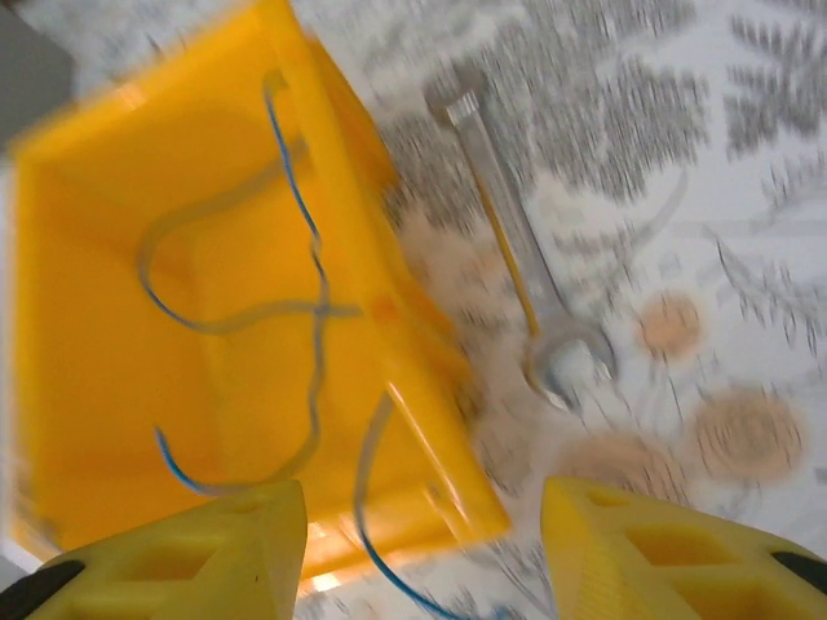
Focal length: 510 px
you're the gripper. is the silver open-ended spanner located at x=517, y=258 less than 30 centimetres from your fingertips? Reply YES or NO. Answer: YES
how far sideways is the square yellow plastic bin located at x=78, y=323 from the tool tip Answer: left 12 centimetres
After a 4 centimetres push forward along its pointing axis, is the end effector still shy of the square yellow plastic bin located at x=78, y=323? Reply YES or NO. Answer: YES
